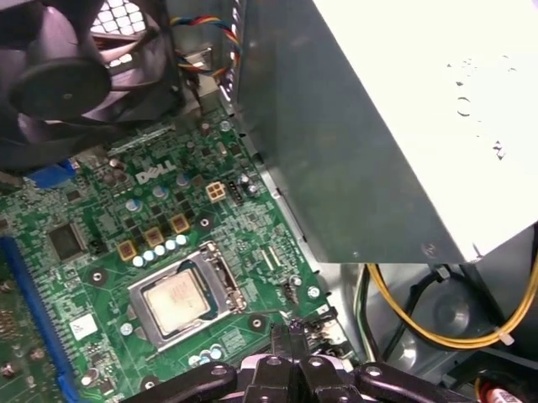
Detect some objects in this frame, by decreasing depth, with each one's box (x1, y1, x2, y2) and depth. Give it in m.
black cable: [459, 264, 508, 327], 0.250 m
black cable: [358, 269, 381, 361], 0.221 m
green motherboard: [0, 107, 327, 402], 0.217 m
silver CPU processor: [129, 242, 246, 352], 0.209 m
black cable: [182, 70, 203, 114], 0.206 m
multicolored fan cable: [171, 15, 240, 77], 0.189 m
yellow cable: [367, 259, 538, 349], 0.180 m
black cooling fan: [0, 0, 182, 173], 0.124 m

